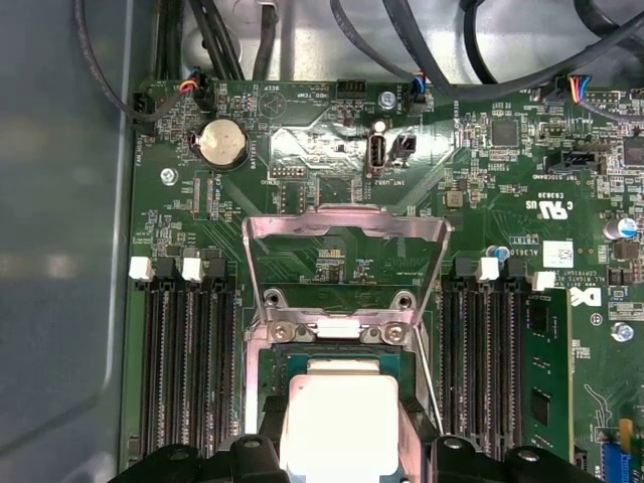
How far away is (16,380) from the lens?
11.2cm

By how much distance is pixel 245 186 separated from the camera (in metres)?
0.173

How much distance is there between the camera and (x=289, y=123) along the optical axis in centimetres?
17.5

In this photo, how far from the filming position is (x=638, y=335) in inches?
6.61

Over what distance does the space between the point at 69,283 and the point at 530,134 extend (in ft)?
0.632

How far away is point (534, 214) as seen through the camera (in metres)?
0.172

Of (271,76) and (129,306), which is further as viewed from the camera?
(271,76)

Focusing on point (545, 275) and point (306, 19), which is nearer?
point (545, 275)

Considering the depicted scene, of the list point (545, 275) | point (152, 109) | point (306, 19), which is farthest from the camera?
point (306, 19)

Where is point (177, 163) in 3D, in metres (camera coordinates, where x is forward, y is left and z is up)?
(0.174, 0.062, 0.036)

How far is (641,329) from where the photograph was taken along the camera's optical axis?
16.8cm

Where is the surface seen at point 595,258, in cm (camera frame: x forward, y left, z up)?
(17.0, -11.9, -0.5)

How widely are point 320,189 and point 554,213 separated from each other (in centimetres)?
10.2

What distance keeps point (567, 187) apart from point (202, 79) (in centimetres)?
16.1

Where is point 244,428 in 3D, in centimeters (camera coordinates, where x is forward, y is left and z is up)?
(16.5, 3.1, -7.6)

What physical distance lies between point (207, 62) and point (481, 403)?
0.197m

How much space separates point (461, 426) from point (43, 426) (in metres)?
0.151

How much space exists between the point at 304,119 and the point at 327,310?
8.3 centimetres

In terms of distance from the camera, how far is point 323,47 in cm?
19.1

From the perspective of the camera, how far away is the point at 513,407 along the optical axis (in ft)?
0.533

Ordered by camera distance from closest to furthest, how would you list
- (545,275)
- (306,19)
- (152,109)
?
(545,275) < (152,109) < (306,19)

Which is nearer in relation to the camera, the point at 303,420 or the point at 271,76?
the point at 303,420

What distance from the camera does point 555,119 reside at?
17.5 cm
